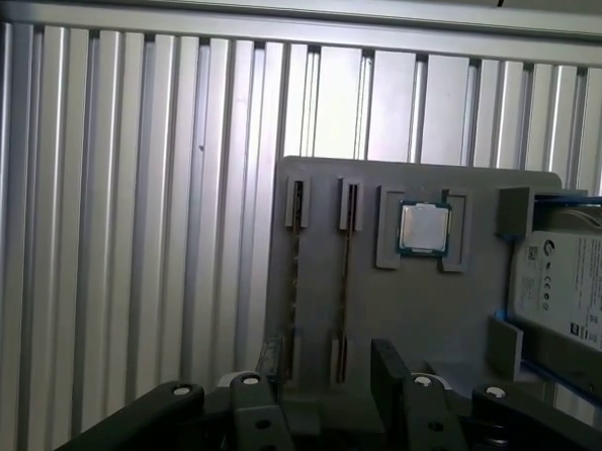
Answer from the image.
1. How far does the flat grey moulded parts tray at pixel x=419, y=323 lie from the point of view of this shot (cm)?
28.6
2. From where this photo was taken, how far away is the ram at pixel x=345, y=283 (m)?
0.280
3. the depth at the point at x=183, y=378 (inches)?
11.5
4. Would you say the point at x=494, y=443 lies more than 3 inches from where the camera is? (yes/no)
yes
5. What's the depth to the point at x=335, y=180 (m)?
0.280
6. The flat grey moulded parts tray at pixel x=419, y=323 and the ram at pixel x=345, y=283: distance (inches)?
2.4
